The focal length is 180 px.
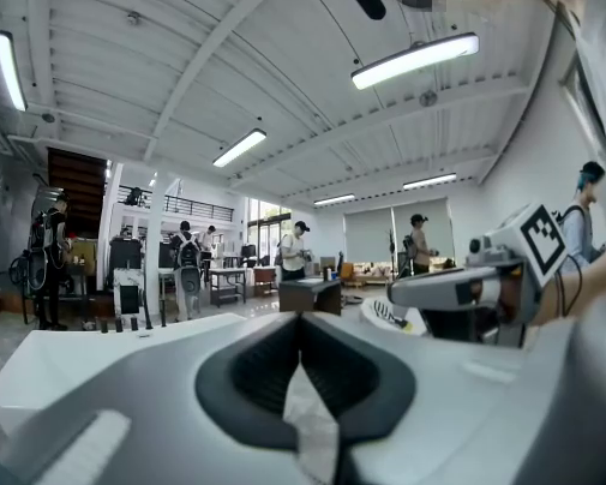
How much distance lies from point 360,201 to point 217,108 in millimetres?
4469

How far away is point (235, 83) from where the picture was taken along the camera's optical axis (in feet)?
4.846

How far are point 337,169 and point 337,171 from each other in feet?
0.233

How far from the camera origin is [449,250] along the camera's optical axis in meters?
4.352

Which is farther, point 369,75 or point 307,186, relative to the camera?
point 307,186

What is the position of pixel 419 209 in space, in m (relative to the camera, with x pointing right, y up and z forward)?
(3.345, 0.890, 4.677)

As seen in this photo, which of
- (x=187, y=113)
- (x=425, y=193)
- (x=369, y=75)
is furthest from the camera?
(x=425, y=193)

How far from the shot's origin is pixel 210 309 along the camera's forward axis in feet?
10.729

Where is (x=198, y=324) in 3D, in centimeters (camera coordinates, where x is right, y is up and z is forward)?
(-78.2, -64.1, 122.1)

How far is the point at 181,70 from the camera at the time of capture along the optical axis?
45.46 inches

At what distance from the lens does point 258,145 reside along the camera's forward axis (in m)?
2.756

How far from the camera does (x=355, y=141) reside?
270.2 cm

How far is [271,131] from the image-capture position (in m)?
2.392

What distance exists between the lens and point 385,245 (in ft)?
16.434

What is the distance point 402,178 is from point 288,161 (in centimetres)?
292.3

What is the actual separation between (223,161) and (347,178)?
292.4cm

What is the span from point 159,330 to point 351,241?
5.131 metres

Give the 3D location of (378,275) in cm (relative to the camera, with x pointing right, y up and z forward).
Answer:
(221.9, -99.6, 516.7)

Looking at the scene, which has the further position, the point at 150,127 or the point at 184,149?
the point at 184,149

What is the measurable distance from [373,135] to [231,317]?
3127 mm

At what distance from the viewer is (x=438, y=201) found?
14.333 feet

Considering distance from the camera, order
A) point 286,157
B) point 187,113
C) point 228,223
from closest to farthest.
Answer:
point 187,113 → point 286,157 → point 228,223

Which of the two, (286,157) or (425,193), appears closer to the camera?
(286,157)
